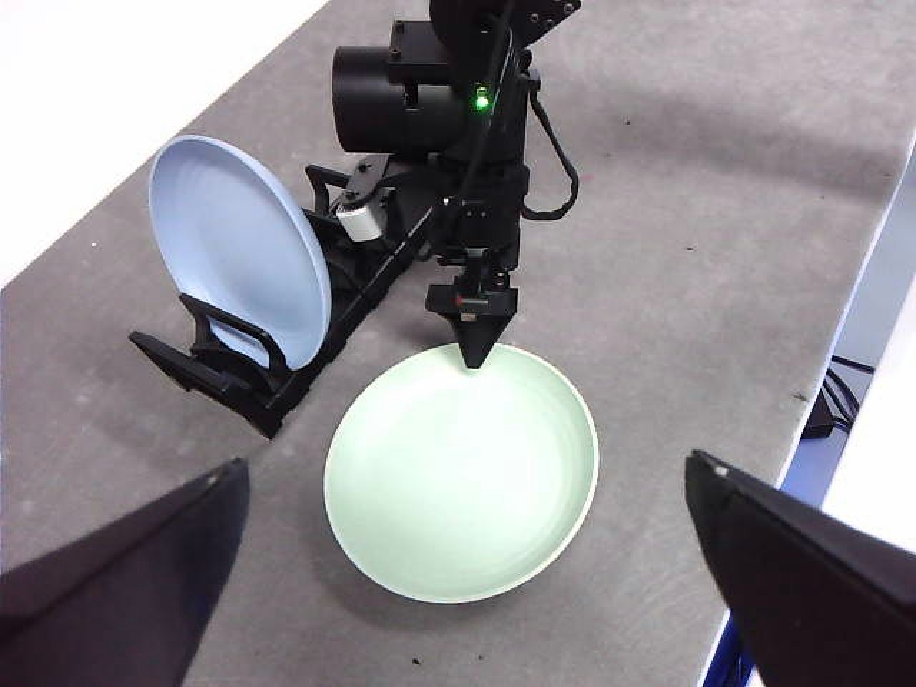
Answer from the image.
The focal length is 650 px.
side shift to align with the shallow round pale green plate at (x=463, y=471) - Left: 0.004 m.
approach-axis distance from the fingertips to the shallow round pale green plate at (x=463, y=471) - 0.300 m.
